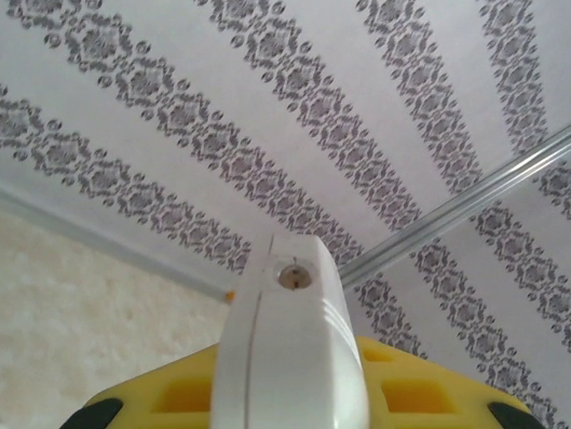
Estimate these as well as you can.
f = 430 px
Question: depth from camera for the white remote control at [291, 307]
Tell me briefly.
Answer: The distance between the lens and the white remote control at [291, 307] is 6.6 centimetres.

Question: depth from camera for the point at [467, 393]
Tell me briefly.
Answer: The distance between the lens and the point at [467, 393] is 6.6 centimetres.

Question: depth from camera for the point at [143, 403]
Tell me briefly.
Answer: The distance between the lens and the point at [143, 403] is 6.4 centimetres.

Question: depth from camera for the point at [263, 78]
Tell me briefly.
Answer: The distance between the lens and the point at [263, 78] is 50.6 centimetres.

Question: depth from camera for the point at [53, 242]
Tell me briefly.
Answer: The distance between the lens and the point at [53, 242] is 50.7 centimetres.

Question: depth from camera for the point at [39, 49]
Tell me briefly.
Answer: The distance between the lens and the point at [39, 49] is 40.6 centimetres.

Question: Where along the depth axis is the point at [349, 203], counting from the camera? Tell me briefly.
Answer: From the lens, the point at [349, 203] is about 73.8 centimetres away.

